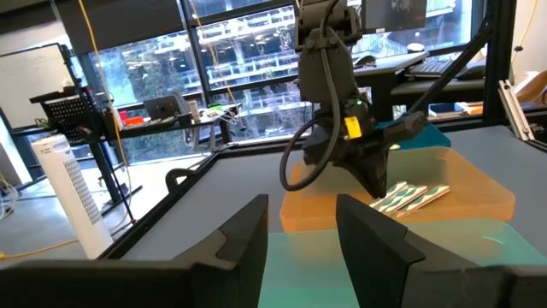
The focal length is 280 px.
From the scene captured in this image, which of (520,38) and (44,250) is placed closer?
(44,250)

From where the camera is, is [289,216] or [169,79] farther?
[169,79]

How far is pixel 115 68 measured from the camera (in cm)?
349.2

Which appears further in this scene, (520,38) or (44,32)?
(44,32)

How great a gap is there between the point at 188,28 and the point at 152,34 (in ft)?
1.453

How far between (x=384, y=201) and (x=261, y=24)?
10.603 feet

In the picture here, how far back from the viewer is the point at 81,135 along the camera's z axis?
83.44 inches

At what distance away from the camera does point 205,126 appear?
6.999 feet

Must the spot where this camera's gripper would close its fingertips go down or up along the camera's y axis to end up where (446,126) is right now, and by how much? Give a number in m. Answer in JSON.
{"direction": "up", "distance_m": 0.095}

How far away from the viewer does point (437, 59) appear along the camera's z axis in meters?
1.264

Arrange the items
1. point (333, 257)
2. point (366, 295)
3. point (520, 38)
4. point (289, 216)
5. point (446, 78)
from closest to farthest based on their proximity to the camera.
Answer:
point (366, 295), point (333, 257), point (289, 216), point (446, 78), point (520, 38)

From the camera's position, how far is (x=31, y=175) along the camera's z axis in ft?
12.399

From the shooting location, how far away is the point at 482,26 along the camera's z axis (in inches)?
23.94

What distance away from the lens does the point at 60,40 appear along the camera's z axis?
11.011ft

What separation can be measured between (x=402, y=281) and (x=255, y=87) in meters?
3.521

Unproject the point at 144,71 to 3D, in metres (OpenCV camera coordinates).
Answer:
(-1.675, -1.081, 3.487)

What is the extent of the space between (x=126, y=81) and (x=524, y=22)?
14.152ft

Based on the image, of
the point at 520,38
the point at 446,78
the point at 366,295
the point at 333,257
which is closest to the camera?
the point at 366,295

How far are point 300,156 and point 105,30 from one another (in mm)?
3691

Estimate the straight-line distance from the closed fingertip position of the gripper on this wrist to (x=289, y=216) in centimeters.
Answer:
26.3

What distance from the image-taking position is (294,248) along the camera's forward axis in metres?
0.299

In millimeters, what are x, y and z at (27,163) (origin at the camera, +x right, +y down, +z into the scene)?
(-3423, 97, 3772)

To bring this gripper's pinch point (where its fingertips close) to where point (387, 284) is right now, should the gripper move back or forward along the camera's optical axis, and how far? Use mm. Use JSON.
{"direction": "back", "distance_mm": 43}

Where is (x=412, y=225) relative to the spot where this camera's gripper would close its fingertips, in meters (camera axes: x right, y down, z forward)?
(0.126, 0.049, 0.164)

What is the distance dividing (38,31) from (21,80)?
0.650m

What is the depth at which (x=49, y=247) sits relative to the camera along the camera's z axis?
7.355 ft

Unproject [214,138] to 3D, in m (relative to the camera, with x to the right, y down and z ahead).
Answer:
(-0.640, -0.192, 2.859)
